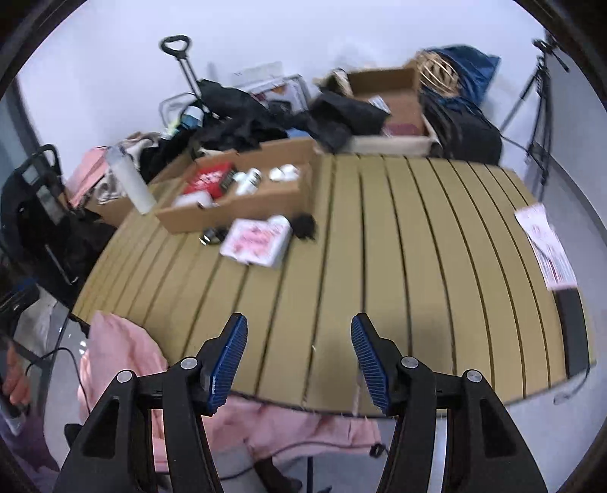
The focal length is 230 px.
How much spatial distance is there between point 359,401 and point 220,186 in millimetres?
476

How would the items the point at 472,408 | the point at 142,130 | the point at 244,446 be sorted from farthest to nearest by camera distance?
the point at 142,130
the point at 244,446
the point at 472,408

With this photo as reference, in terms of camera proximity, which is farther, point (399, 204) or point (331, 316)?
point (399, 204)

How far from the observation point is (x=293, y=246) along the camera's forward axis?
0.368 meters

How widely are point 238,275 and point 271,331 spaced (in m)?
0.108

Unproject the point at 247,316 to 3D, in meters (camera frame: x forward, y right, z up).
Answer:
(0.306, -0.071, -0.080)

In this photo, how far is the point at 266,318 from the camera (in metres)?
0.299

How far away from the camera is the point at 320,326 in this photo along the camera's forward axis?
280mm

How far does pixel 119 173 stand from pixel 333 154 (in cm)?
56.3

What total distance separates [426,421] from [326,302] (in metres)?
0.255

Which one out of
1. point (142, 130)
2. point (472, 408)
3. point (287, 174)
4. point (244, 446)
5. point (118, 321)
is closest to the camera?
point (472, 408)

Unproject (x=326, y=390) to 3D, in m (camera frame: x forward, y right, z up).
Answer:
(0.229, 0.030, -0.147)

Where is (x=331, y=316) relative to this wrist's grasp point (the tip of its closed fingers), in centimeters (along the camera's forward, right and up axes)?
(15.6, 4.0, -3.7)

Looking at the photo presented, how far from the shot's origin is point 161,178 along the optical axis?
71.3 cm

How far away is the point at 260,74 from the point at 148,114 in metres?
0.719

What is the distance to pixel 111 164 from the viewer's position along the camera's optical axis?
1.373 feet

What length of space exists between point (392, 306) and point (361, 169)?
32.4cm

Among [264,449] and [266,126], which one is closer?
[264,449]

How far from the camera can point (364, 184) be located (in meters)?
0.437

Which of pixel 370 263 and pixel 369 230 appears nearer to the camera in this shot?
pixel 370 263

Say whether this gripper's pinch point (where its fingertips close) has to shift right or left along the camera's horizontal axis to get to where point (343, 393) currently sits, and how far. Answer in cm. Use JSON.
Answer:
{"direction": "right", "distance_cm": 4.8}

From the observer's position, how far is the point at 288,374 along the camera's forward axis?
0.248 meters

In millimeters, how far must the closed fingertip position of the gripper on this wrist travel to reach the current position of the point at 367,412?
166

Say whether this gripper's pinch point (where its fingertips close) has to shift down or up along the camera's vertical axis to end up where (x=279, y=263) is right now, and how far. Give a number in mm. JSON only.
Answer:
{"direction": "up", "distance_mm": 28}

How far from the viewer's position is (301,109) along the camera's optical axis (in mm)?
839

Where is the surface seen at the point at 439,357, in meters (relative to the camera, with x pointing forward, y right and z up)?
(0.220, 0.164, -0.117)

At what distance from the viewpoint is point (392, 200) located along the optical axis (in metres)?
0.395
